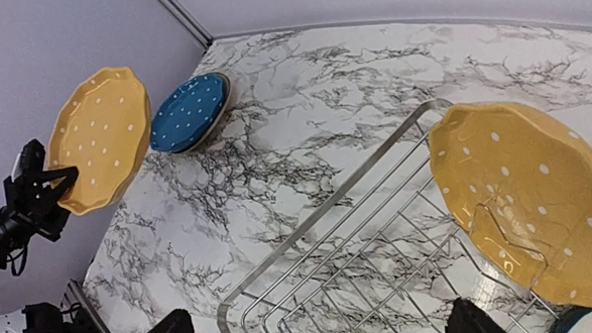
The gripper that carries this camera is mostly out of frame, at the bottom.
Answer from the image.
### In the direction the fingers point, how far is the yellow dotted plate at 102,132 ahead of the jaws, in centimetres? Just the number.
29.4

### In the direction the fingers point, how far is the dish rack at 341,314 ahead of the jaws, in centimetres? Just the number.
18.6

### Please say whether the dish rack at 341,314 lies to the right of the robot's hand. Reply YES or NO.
YES

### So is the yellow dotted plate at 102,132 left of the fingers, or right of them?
left

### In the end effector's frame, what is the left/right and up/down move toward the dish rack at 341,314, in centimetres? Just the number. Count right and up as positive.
3.0, -23.5

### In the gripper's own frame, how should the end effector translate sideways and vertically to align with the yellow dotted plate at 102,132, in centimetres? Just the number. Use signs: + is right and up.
-26.6, -5.6

